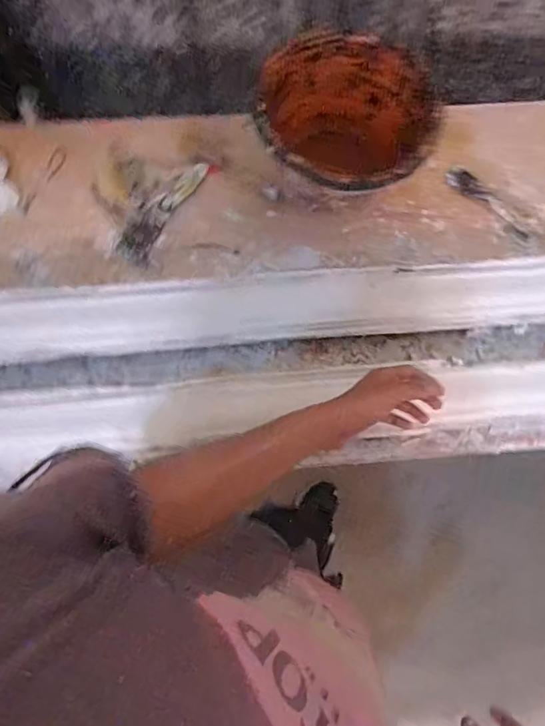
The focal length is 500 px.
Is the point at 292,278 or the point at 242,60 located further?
the point at 242,60

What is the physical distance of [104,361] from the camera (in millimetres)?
724

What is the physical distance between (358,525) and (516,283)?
118.8 cm

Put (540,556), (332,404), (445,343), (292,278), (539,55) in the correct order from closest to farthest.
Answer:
(332,404) → (292,278) → (445,343) → (539,55) → (540,556)

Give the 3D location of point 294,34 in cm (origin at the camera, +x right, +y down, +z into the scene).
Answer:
(5.5, -80.7, 121.8)

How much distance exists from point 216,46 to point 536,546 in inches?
69.93

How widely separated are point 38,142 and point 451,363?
2.405 ft

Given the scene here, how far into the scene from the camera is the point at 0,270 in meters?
0.746

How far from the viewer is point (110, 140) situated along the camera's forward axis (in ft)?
2.620

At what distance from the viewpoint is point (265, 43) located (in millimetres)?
1241

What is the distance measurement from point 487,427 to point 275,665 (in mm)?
568

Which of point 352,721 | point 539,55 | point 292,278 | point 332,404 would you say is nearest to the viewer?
point 352,721

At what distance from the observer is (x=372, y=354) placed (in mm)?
744

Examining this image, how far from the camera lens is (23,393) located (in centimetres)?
67.4

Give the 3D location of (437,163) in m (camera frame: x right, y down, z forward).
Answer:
(0.285, -0.344, 0.855)

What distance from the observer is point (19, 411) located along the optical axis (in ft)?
2.187

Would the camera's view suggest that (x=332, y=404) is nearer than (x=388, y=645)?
Yes

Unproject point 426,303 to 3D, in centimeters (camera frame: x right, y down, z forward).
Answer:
(22.1, -8.6, 71.1)

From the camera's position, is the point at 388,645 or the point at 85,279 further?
the point at 388,645

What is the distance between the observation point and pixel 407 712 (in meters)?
1.594

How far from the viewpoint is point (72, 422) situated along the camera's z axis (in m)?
0.662

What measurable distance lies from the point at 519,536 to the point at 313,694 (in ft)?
5.406

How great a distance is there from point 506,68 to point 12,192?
121.3 cm
